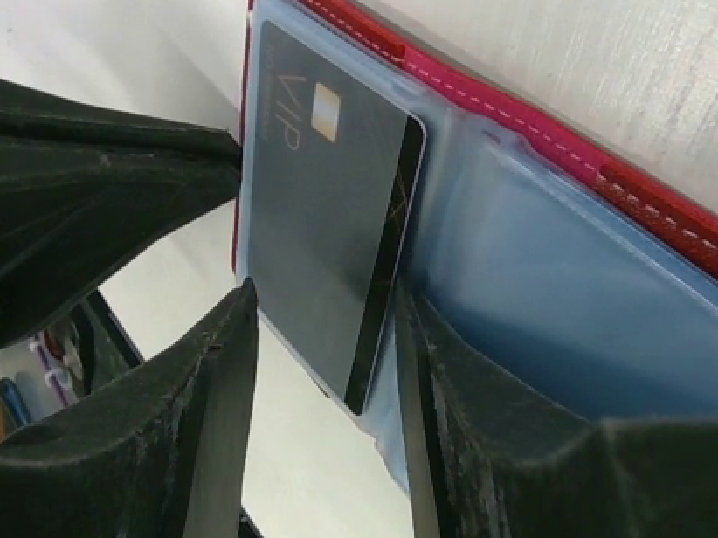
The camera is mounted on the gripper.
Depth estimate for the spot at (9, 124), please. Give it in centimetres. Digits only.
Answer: 15.7
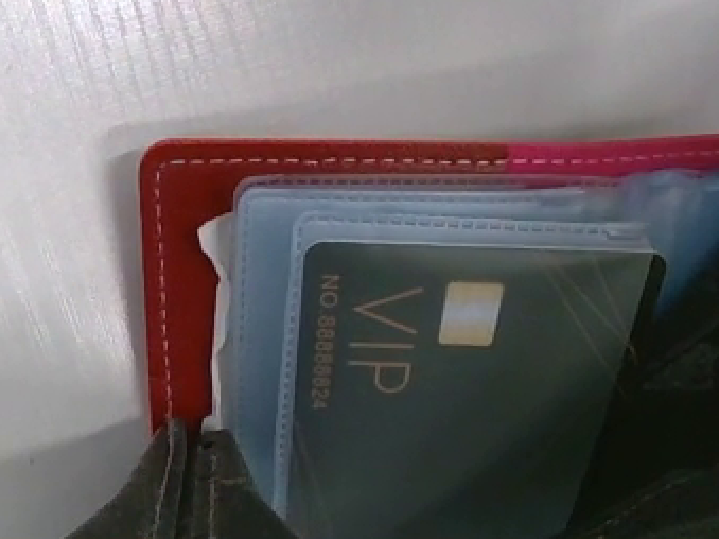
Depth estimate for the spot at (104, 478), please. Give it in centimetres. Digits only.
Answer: 14.1
